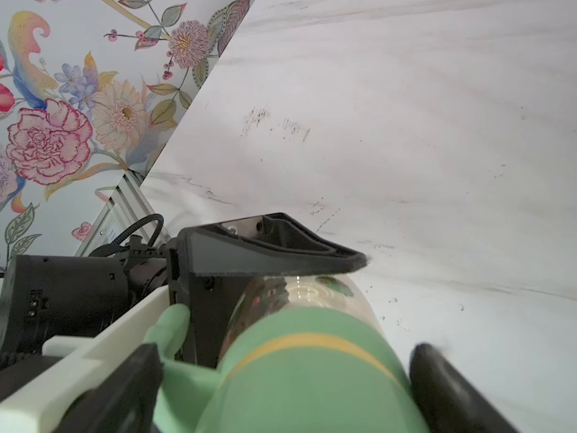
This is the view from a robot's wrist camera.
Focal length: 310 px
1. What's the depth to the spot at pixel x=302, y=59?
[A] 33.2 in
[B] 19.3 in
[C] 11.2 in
[B]
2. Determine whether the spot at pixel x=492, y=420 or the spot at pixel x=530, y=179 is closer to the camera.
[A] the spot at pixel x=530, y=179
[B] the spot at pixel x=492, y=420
[B]
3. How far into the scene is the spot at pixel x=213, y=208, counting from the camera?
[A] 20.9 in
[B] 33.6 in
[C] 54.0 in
[A]
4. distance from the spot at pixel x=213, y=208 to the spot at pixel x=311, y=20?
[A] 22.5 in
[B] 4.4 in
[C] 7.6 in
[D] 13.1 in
[D]
